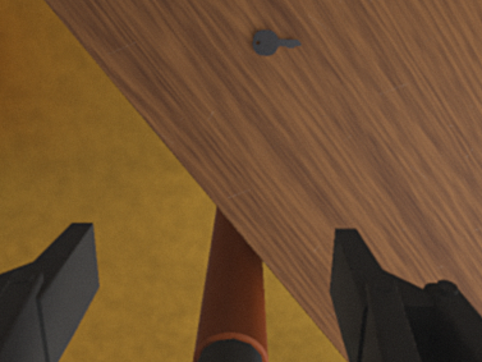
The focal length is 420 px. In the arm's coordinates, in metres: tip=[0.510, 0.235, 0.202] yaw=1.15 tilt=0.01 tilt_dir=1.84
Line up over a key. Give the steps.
Key: pixel (271, 42)
Spot straight below the gripper: (236, 85)
Error right in the image ≈ 0.032 m
Error up in the image ≈ 0.043 m
Image right, in the arm's axes = (cos(yaw), sin(yaw)) = (cos(1.15), sin(1.15)) = (0.408, 0.913)
Image up, in the arm's axes = (-sin(yaw), cos(yaw)) = (-0.913, 0.408)
Move = error right × image right + error up × image up = 0.032 × (0.408, 0.913) + 0.043 × (-0.913, 0.408) = (-0.026, 0.047) m
Target = tip + move = (0.510, 0.235) + (-0.026, 0.047) = (0.484, 0.282) m
Length of the move = √((-0.026)² + 0.047²) = 0.054 m
Already lined up (within 0.02 m)? 0.054 ≥ 0.02, so no
